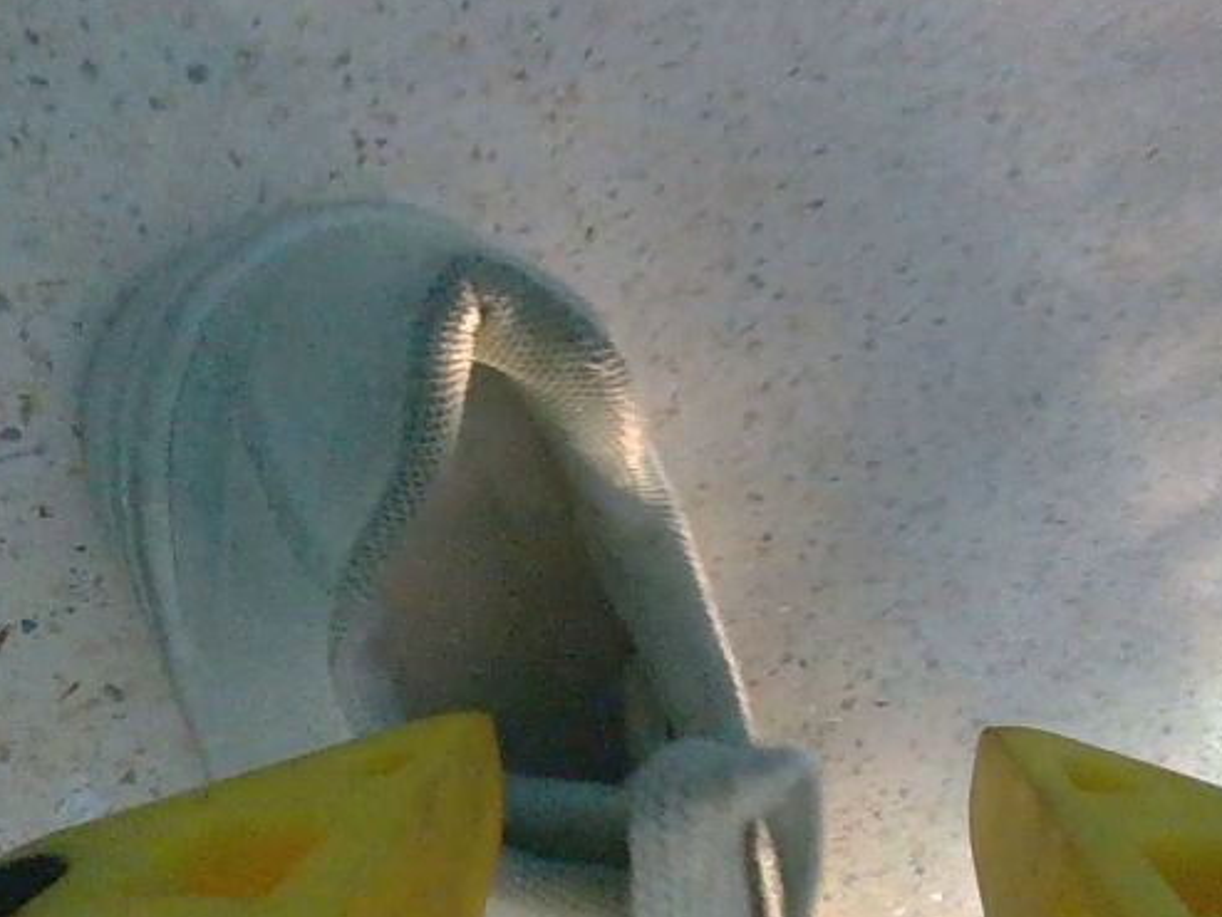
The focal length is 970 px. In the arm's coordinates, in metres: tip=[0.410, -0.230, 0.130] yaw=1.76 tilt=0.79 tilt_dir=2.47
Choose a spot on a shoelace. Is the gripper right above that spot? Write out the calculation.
Shoelace: pixel (705, 794)
Where the gripper would land: (380, 601)
Gap right in the image ≈ 0.010 m
Gap up in the image ≈ -0.010 m
Image right, in the arm's axes = (cos(yaw), sin(yaw)) = (cos(1.76), sin(1.76)) = (-0.188, 0.982)
Image up, in the arm's axes = (-sin(yaw), cos(yaw)) = (-0.982, -0.188)
Move = gap right · image right + gap up · image up = 0.010 · (-0.188, 0.982) + (-0.010) · (-0.982, -0.188) = (0.008, 0.012) m
New position = tip + move = (0.410, -0.230) + (0.008, 0.012) = (0.418, -0.218) m
Length of the move = √(0.008² + 0.012²) = 0.014 m
Lined up (within 0.02 m)? 0.014 < 0.02, so yes
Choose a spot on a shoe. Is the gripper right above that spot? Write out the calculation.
Shoe: pixel (380, 482)
Where the gripper would land: (380, 601)
Gap right in the image ≈ -0.025 m
Gap up in the image ≈ 0.027 m
Image right, in the arm's axes = (cos(yaw), sin(yaw)) = (cos(1.76), sin(1.76)) = (-0.188, 0.982)
Image up, in the arm's axes = (-sin(yaw), cos(yaw)) = (-0.982, -0.188)
Move = gap right · image right + gap up · image up = -0.025 · (-0.188, 0.982) + 0.027 · (-0.982, -0.188) = (-0.022, -0.030) m
New position = tip + move = (0.410, -0.230) + (-0.022, -0.030) = (0.388, -0.260) m
Length of the move = √((-0.022)² + (-0.030)²) = 0.037 m
Lined up (within 0.02 m)? 0.037 ≥ 0.02, so no
